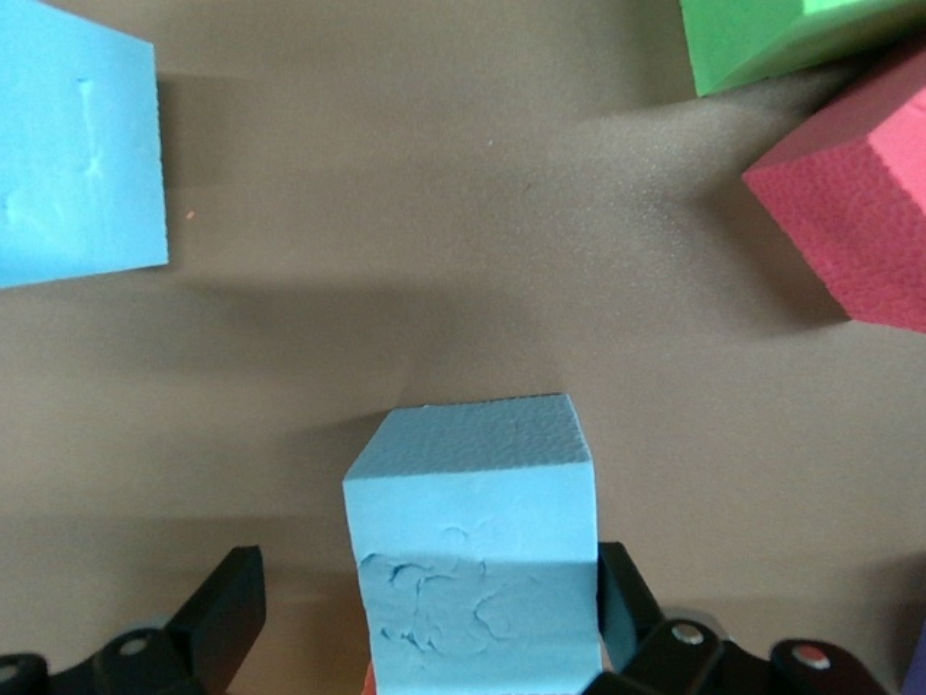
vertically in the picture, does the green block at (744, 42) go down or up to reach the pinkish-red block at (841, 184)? down
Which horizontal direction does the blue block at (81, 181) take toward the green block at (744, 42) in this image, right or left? right
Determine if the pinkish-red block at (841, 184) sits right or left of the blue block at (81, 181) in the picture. right
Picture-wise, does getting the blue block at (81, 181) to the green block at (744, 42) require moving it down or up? up
